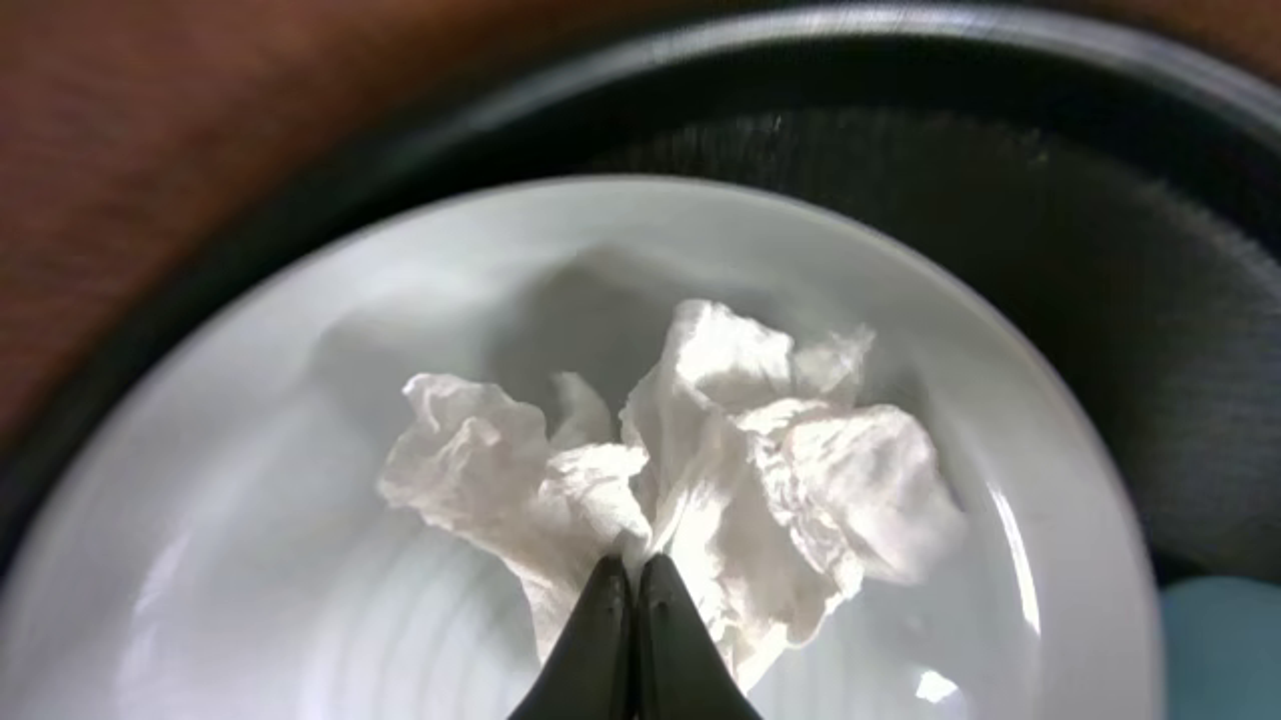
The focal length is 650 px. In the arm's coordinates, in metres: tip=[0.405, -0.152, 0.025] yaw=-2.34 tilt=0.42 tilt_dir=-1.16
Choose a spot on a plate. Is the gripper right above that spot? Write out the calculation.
Plate: pixel (229, 593)
Where the gripper would land: (609, 525)
Offset right in the image ≈ -0.067 m
Offset up in the image ≈ -0.009 m
Image right, in the arm's axes = (cos(yaw), sin(yaw)) = (cos(-2.34), sin(-2.34)) = (-0.696, -0.718)
Image up, in the arm's axes = (-sin(yaw), cos(yaw)) = (0.718, -0.696)
Move = offset right × image right + offset up × image up = -0.067 × (-0.696, -0.718) + (-0.009) × (0.718, -0.696) = (0.040, 0.054) m
Goal = tip + move = (0.405, -0.152) + (0.040, 0.054) = (0.445, -0.098) m
Distance to move = √(0.040² + 0.054²) = 0.067 m
Lined up (within 0.02 m)? 0.067 ≥ 0.02, so no
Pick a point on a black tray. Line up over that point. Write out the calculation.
Black tray: pixel (1033, 139)
Where the gripper would land: (609, 525)
Offset right in the image ≈ 0.086 m
Offset up in the image ≈ 0.078 m
Image right, in the arm's axes = (cos(yaw), sin(yaw)) = (cos(-2.34), sin(-2.34)) = (-0.696, -0.718)
Image up, in the arm's axes = (-sin(yaw), cos(yaw)) = (0.718, -0.696)
Move = offset right × image right + offset up × image up = 0.086 × (-0.696, -0.718) + 0.078 × (0.718, -0.696) = (-0.004, -0.116) m
Goal = tip + move = (0.405, -0.152) + (-0.004, -0.116) = (0.401, -0.268) m
Distance to move = √((-0.004)² + (-0.116)²) = 0.116 m
Lined up before the move (within 0.02 m)? 0.116 ≥ 0.02, so no
